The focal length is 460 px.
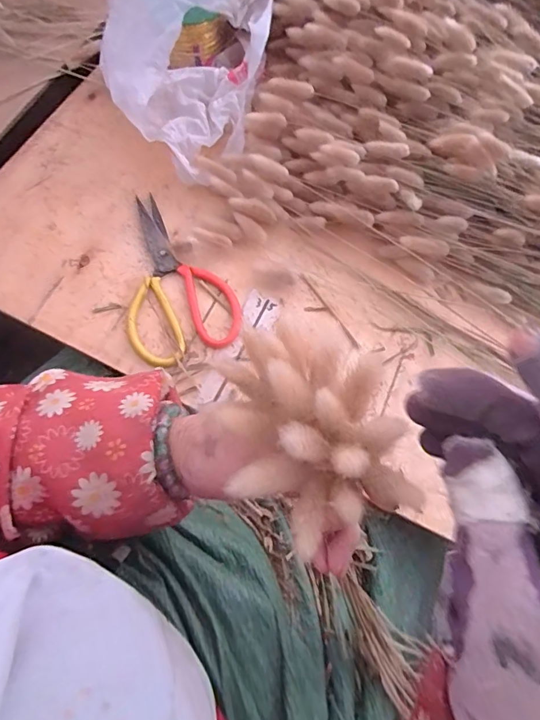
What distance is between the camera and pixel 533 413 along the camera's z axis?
0.175 metres

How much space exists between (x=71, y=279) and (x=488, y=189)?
0.443 m

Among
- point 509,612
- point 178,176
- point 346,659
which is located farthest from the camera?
point 178,176

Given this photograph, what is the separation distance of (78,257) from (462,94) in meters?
0.449

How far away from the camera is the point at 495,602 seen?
0.161 m

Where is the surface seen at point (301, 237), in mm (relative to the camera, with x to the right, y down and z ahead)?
(34, -140, 502)

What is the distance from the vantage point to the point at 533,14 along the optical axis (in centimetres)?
51.4

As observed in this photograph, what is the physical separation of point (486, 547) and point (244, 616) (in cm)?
24.3

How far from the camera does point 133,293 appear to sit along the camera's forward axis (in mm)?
461

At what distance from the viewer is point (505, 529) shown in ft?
0.536

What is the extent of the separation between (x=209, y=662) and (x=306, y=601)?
10.5cm

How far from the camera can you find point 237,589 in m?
0.365

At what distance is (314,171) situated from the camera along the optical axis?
0.487 metres

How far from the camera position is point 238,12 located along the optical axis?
512 mm

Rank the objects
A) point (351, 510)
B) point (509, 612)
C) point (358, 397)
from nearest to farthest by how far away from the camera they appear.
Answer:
point (509, 612)
point (351, 510)
point (358, 397)

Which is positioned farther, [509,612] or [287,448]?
[287,448]

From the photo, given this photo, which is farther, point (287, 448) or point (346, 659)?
point (346, 659)

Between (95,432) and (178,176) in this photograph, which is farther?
(178,176)

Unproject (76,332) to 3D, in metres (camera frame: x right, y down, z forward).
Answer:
(-0.194, -0.030, 0.450)

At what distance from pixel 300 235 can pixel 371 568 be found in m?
0.331

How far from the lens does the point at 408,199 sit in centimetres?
46.3

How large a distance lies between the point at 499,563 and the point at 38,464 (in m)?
0.241

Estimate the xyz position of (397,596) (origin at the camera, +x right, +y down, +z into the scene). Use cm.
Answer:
(10.9, 20.0, 43.3)
